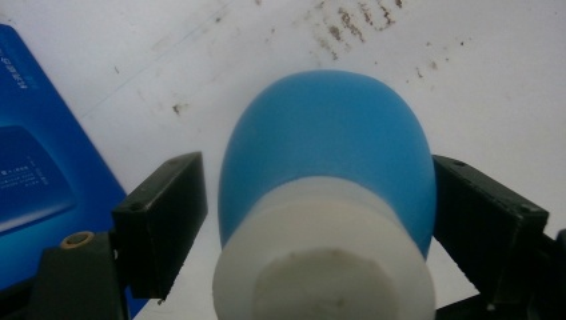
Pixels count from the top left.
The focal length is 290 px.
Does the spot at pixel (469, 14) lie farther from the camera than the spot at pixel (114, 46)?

No.

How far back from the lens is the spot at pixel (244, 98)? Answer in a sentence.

From the viewpoint of this photo, the spot at pixel (244, 98) is 8.8 in away.

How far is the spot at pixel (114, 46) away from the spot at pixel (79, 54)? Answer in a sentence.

The actual distance between the spot at pixel (114, 46) and the spot at pixel (79, 54) is close to 1.3 in.

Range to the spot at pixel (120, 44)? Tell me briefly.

The depth of the spot at pixel (120, 44) is 9.0 in.

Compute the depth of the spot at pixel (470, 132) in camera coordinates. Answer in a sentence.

Seen from the camera, the spot at pixel (470, 132) lies at a depth of 8.2 in.

